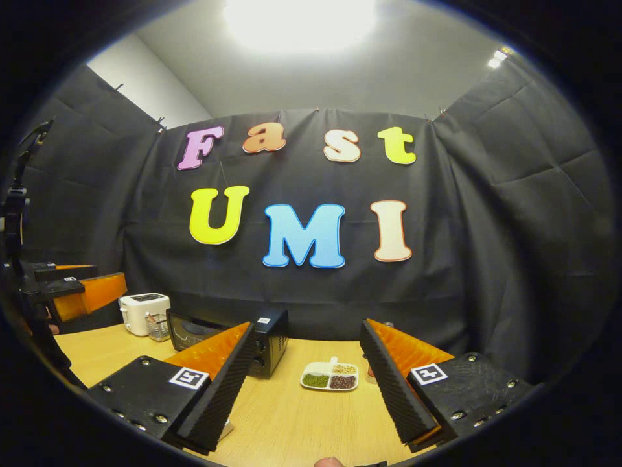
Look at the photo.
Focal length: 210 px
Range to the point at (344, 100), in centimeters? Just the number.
193.4
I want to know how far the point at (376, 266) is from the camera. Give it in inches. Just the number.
29.6
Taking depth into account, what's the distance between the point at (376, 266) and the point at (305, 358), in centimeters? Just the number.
45.6
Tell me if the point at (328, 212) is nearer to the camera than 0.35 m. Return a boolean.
false
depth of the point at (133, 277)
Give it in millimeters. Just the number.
832
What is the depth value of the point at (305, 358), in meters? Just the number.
0.564
